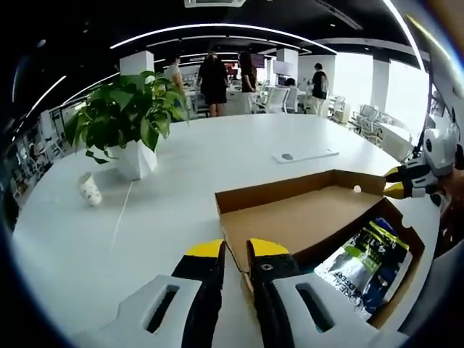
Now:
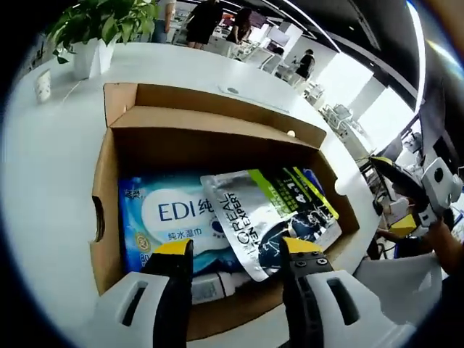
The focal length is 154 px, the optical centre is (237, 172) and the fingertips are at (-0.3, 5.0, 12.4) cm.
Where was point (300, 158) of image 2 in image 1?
[372, 214]
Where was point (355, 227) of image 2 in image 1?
[422, 247]
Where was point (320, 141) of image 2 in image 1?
[382, 188]
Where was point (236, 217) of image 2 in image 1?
[345, 287]
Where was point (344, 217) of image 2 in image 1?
[412, 244]
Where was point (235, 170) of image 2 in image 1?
[333, 250]
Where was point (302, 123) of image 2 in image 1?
[362, 175]
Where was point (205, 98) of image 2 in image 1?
[277, 187]
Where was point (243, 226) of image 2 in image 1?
[351, 291]
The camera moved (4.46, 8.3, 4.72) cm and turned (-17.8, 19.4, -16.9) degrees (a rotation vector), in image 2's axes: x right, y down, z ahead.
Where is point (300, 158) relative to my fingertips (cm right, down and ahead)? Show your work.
In image 1: (372, 214)
Lens distortion: too large to triangulate
Depth ≈ 23.6 cm
Right of the camera ≈ 10.3 cm
Down from the camera ≈ -2.3 cm
Offset = (right, down, depth) − fingertips = (10.3, -2.3, 23.6) − (-0.3, 5.0, 12.4) = (10.6, -7.3, 11.2) cm
Would closing now pinch that exact spot? no
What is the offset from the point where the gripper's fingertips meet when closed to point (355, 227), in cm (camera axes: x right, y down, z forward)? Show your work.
In image 1: (422, 247)
Lens distortion: too large to triangulate
Depth ≈ 17.2 cm
Right of the camera ≈ 18.1 cm
Down from the camera ≈ 8.4 cm
Offset = (right, down, depth) − fingertips = (18.1, 8.4, 17.2) − (-0.3, 5.0, 12.4) = (18.4, 3.4, 4.8) cm
Would closing now pinch that exact spot? no
